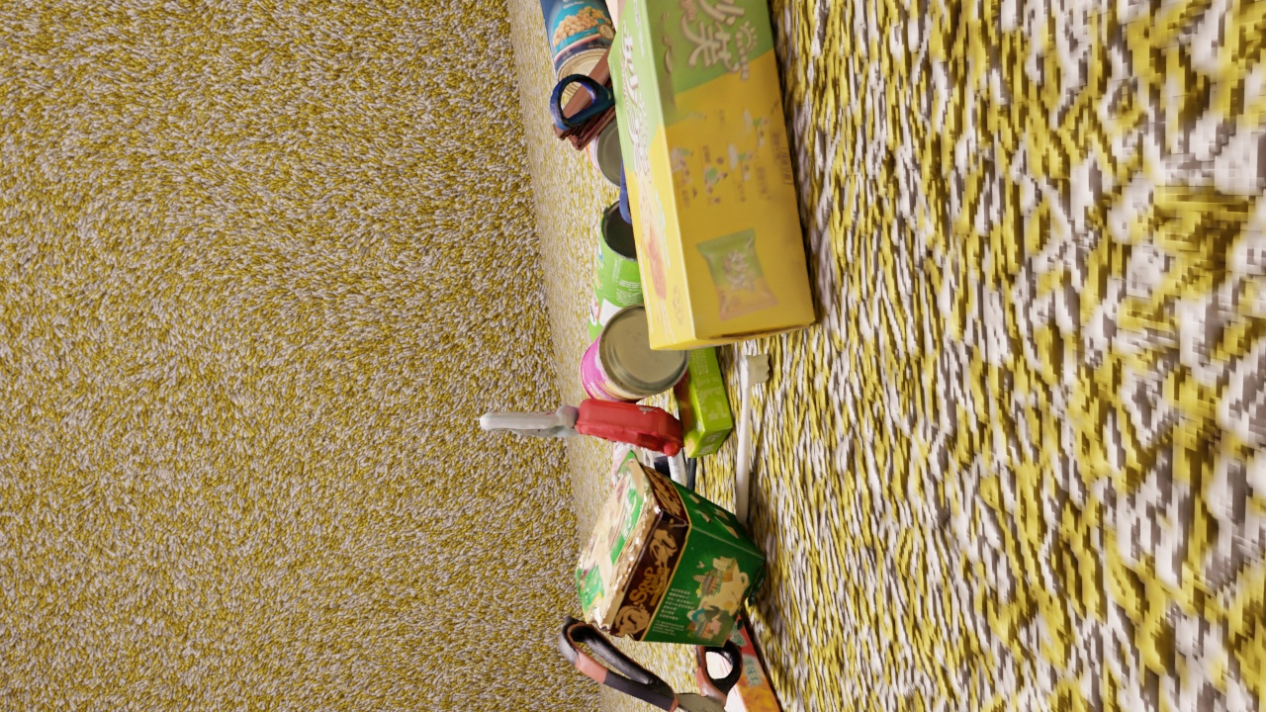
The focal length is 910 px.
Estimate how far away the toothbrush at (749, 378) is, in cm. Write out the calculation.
Edges: (751, 354), (745, 524)
Real span across the view ≈ 11.9 cm
Span in the image = √((751 − 745)² + (524 − 354)²) = 170 px
Distance from the camera = focal length × real span / span in the image = 910 × 11.9 / 170 = 63.7 cm
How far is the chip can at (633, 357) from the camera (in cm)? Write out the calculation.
Edges: (581, 361), (688, 360)
Real span across the view ≈ 9.1 cm
Span in the image = √((688 − 581)² + (361 − 360)²) = 107 px
Distance from the camera = focal length × real span / span in the image = 910 × 9.1 / 107 = 77.4 cm
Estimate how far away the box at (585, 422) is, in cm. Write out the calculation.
Edges: (481, 415), (684, 444)
Real span across the view ≈ 18.2 cm
Span in the image = √((684 − 481)² + (444 − 415)²) = 205 px
Distance from the camera = focal length × real span / span in the image = 910 × 18.2 / 205 = 80.8 cm
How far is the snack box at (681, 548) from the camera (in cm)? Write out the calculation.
Edges: (594, 526), (741, 610)
Real span across the view ≈ 12.9 cm
Span in the image = √((741 − 594)² + (610 − 526)²) = 169 px
Distance from the camera = focal length × real span / span in the image = 910 × 12.9 / 169 = 69.5 cm
